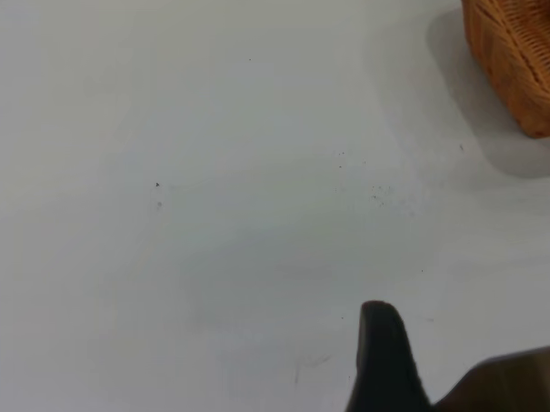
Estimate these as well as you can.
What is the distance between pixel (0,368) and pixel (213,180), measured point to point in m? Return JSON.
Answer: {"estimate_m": 0.224}
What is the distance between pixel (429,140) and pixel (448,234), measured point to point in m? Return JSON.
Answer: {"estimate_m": 0.093}
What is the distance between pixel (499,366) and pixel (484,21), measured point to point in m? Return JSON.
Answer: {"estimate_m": 0.272}
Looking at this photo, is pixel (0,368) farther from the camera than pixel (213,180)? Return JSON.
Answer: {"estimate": false}
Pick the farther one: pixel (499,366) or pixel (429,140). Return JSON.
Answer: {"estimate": "pixel (429,140)"}
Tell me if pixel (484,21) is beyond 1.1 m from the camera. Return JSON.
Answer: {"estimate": false}
